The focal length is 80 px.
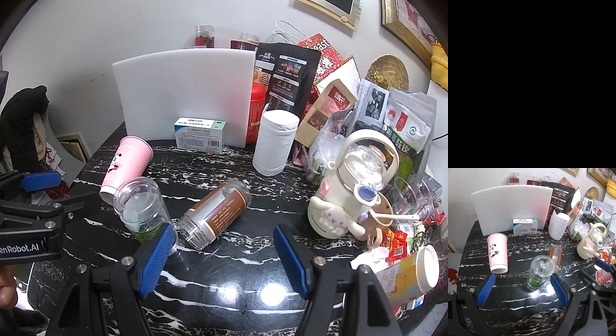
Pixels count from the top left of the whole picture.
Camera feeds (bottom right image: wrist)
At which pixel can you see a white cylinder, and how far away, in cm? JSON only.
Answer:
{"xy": [558, 226], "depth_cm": 36.2}

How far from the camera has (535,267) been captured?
0.559 ft

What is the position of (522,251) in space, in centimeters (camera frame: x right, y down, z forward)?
(-4.4, -0.2, 35.4)

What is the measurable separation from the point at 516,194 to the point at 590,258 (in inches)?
20.18

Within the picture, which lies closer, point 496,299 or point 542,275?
point 542,275

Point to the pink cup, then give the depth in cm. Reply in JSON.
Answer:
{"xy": [497, 252], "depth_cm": 24.9}

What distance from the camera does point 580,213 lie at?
1.138ft

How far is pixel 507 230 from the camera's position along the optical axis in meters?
0.427

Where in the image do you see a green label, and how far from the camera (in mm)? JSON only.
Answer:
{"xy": [535, 282], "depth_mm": 194}

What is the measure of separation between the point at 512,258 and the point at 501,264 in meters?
0.093

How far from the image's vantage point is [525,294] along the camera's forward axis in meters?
0.248

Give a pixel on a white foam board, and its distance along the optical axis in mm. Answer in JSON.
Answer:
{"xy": [511, 206], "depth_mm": 313}

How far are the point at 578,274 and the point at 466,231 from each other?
0.817 m

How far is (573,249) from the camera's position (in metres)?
0.402

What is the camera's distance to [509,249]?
351 millimetres

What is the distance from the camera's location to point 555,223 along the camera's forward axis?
365 mm

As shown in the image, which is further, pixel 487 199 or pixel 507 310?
pixel 487 199

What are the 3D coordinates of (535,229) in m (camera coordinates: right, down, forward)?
(0.019, -0.118, 0.405)

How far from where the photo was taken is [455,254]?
566mm

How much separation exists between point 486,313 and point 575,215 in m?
0.640

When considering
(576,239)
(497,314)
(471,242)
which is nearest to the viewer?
(497,314)
